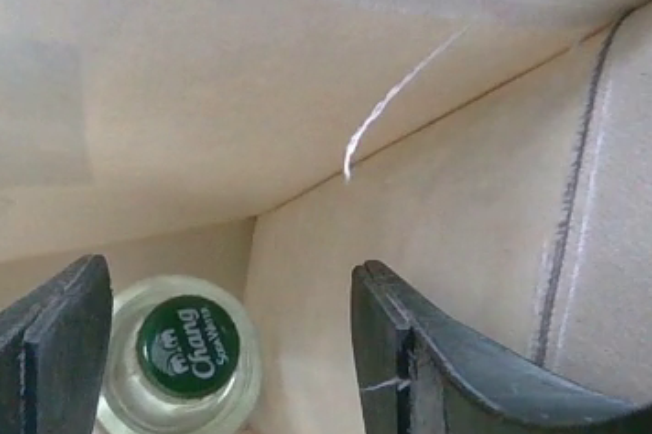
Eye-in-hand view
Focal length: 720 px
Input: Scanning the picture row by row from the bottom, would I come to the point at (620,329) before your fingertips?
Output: yes
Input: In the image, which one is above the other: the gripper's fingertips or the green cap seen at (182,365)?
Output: the gripper's fingertips
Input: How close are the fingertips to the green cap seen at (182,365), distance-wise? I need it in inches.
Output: around 1.8 inches
